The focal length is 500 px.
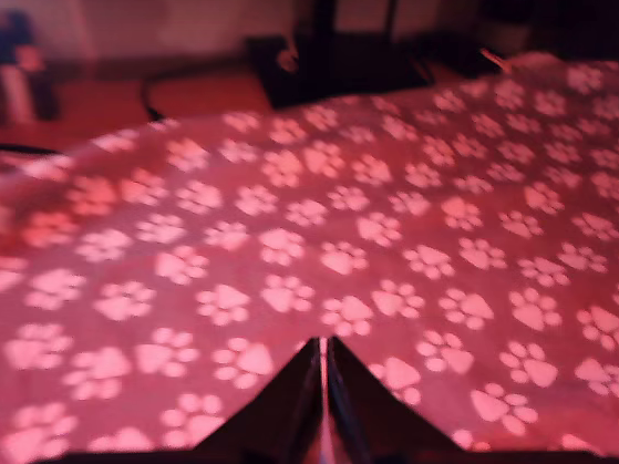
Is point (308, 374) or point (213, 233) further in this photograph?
point (213, 233)

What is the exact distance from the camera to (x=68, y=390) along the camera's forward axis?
26.4cm

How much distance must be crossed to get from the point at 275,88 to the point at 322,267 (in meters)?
0.258

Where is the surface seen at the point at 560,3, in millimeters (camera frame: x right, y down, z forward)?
(305, -277, 619)

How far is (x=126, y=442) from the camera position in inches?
9.64

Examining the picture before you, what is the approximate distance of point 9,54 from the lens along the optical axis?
0.473 metres

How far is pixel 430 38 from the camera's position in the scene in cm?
65.7

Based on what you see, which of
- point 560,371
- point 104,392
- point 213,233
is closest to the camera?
point 104,392

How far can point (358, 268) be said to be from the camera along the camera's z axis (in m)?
0.346

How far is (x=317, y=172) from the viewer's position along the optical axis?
16.48 inches

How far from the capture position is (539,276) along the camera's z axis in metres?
0.352

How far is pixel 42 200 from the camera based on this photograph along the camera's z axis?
1.183 feet

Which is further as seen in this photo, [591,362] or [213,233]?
[213,233]

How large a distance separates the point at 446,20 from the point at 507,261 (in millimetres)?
437

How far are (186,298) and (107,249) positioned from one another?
7.4cm

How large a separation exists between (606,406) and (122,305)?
28.6 cm

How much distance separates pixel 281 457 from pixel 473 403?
23.1cm

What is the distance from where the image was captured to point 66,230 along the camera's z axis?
0.356 metres

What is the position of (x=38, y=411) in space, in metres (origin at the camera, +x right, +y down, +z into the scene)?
(-0.139, 0.092, 0.254)

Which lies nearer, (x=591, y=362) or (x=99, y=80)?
(x=591, y=362)

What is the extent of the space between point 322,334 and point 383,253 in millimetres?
87

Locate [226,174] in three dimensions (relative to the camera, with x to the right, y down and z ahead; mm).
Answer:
(-67, -47, 405)

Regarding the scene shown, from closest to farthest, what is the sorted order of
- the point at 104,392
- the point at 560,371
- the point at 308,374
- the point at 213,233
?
the point at 308,374
the point at 104,392
the point at 560,371
the point at 213,233
